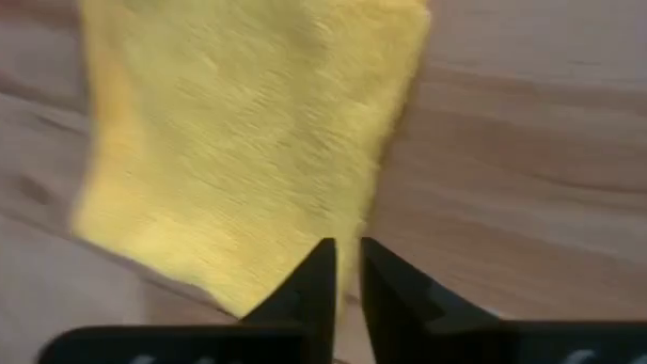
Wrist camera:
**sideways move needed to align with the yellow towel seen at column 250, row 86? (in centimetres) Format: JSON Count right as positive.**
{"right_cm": -4.0}

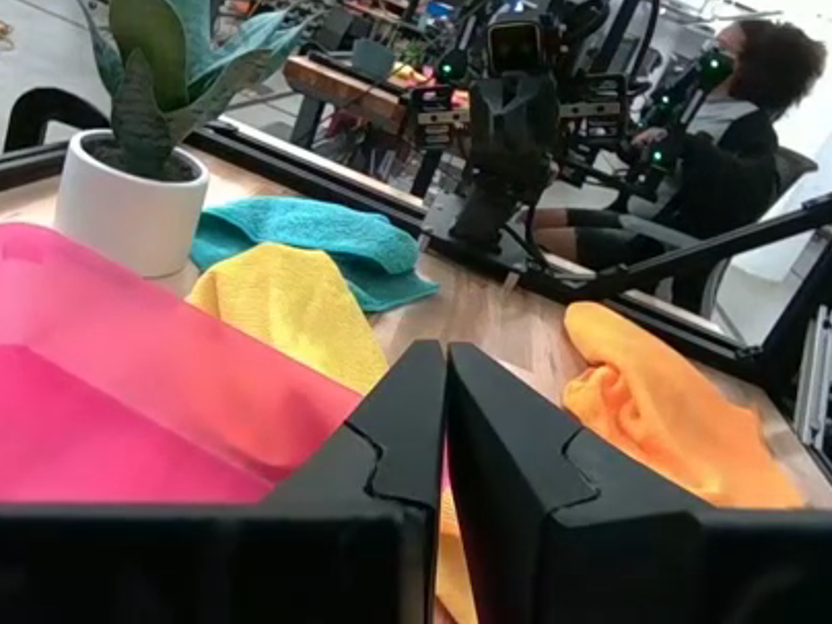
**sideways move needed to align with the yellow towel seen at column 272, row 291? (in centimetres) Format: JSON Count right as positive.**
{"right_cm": -8.1}

